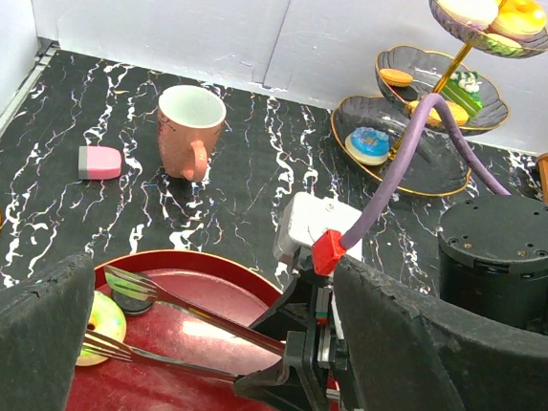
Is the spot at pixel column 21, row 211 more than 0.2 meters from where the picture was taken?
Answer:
yep
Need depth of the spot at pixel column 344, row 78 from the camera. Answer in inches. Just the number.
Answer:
29.4
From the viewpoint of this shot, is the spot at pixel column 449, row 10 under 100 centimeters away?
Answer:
yep
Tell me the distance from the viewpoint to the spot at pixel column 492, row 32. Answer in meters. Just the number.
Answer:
0.543
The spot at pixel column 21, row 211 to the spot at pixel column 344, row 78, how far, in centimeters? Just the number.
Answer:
56.1
